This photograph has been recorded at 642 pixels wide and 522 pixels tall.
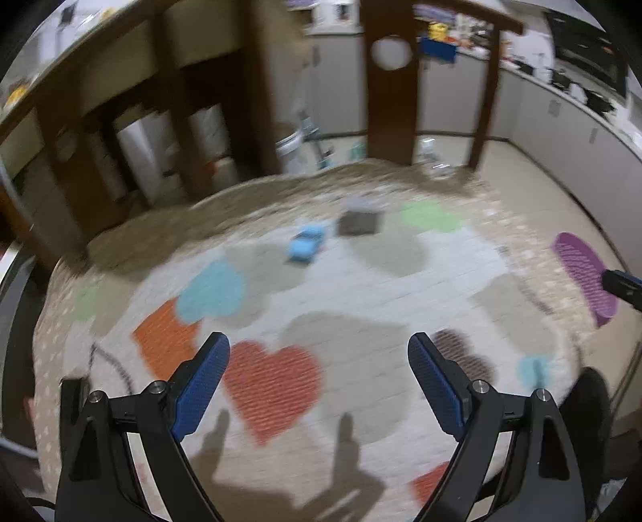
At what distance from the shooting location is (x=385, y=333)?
8.48 inches

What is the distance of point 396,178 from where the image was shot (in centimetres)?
35.5

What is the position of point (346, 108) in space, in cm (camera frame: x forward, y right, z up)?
(130.6, 16.6, 98.8)

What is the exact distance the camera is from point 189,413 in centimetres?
6.5

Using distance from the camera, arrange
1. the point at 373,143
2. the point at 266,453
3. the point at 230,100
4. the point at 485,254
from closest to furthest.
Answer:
1. the point at 266,453
2. the point at 230,100
3. the point at 485,254
4. the point at 373,143

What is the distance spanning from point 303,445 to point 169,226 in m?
0.30

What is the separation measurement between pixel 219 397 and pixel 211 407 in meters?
0.01

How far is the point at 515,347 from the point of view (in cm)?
18.5

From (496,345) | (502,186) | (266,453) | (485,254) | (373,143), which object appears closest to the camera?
(266,453)

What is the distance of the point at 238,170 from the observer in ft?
1.05

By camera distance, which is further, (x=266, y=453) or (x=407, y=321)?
(x=407, y=321)

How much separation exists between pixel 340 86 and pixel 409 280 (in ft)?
4.69

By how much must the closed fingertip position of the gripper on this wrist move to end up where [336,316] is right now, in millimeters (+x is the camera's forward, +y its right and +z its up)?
(98, 16, -11)

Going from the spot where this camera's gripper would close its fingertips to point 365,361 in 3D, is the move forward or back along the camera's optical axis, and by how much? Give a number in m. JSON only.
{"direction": "forward", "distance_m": 0.069}

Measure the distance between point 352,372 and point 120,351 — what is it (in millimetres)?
262

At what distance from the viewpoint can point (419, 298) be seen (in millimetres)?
236

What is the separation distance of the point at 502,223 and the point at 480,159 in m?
0.14

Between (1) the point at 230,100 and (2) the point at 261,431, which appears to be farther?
(1) the point at 230,100

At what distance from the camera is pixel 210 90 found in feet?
0.72

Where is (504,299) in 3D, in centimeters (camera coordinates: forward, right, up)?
(22.4, 21.3, -3.7)

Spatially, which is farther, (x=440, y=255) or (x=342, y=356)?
(x=440, y=255)

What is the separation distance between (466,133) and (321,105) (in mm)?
1235

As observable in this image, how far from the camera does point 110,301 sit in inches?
9.99

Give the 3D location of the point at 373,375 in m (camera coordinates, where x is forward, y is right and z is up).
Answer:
(0.191, 0.045, -0.091)

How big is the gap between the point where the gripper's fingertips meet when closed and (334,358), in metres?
0.09

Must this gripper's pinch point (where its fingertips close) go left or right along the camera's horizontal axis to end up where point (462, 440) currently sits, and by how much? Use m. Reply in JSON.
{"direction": "right", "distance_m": 0.039}

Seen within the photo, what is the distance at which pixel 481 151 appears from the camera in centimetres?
33.6
